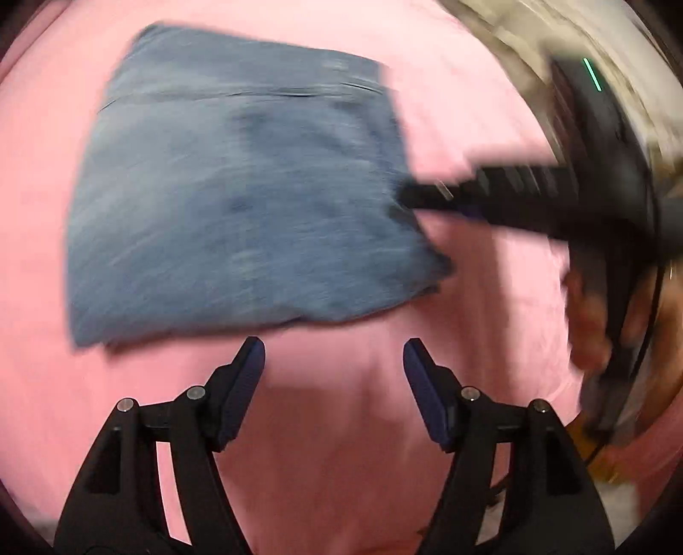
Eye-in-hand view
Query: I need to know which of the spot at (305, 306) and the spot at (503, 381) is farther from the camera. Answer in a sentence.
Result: It's the spot at (503, 381).
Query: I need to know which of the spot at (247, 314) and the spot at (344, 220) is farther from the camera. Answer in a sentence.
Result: It's the spot at (344, 220).
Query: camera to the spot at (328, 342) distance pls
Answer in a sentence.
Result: The spot at (328, 342) sits about 15 cm away.
